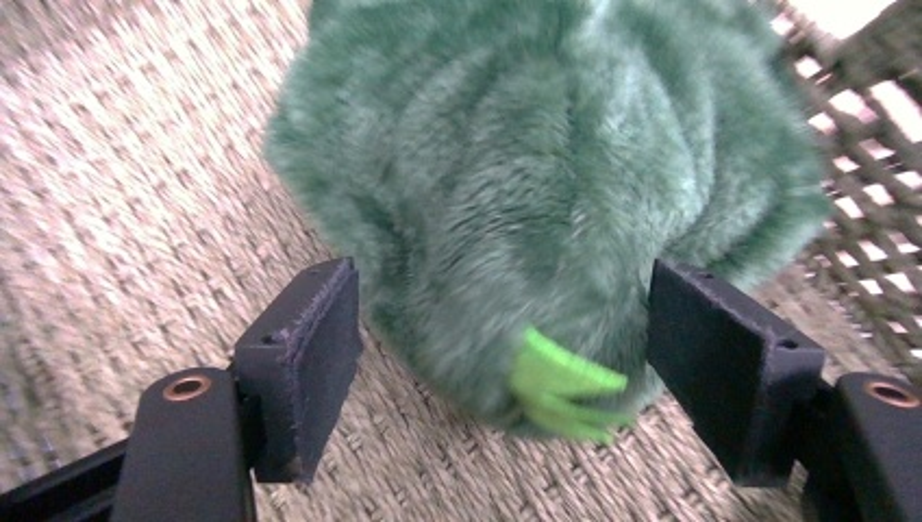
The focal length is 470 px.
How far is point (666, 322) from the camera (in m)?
0.091
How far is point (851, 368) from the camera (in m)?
0.169
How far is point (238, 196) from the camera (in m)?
0.190
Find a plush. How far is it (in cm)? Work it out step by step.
Location: (544, 185)
Endpoints: (318, 221), (820, 221)
Apparent span = 820 - 318 = 502 px
Real span ≈ 12.7 cm
Distance = focal length × real span / apparent span = 470 × 12.7 / 502 = 11.9 cm
